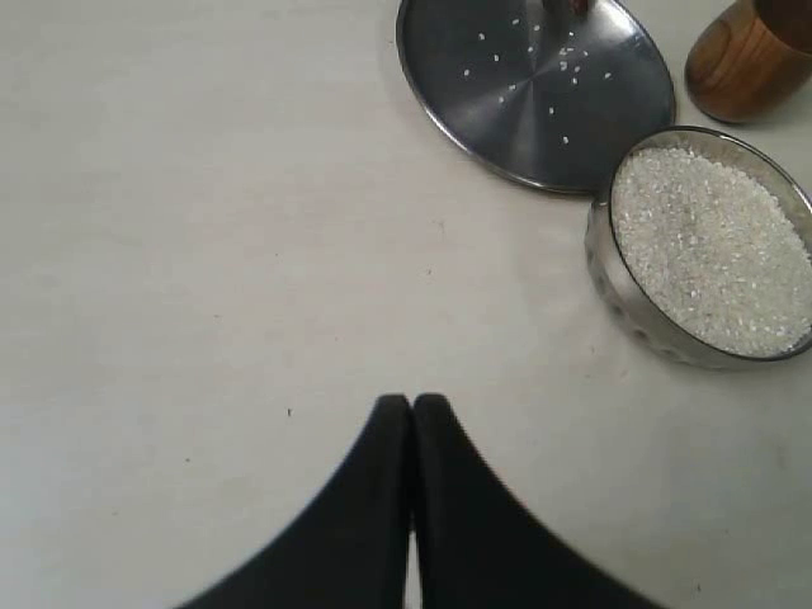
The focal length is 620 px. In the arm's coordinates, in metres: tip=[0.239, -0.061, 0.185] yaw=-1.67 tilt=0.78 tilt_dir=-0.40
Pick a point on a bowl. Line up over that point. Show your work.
Bowl: at (635, 319)
Where the gripper would land: (289, 490)
Error right in the picture: about 0.167 m
Error up in the picture: about 0.086 m
Picture right, in the arm's axes = (cos(yaw), sin(yaw)) = (cos(-1.67), sin(-1.67)) = (-0.099, -0.995)
Picture up, in the arm's axes = (-sin(yaw), cos(yaw)) = (0.995, -0.099)
Move = error right * picture right + error up * picture up = 0.167 * (-0.099, -0.995) + 0.086 * (0.995, -0.099) = (0.069, -0.175) m
Target = tip + move = (0.239, -0.061) + (0.069, -0.175) = (0.308, -0.236) m
Distance to move = sqrt(0.069^2 + (-0.175)^2) = 0.188 m
Lined up before moving (within 0.02 m)? 0.188 >= 0.02, so no
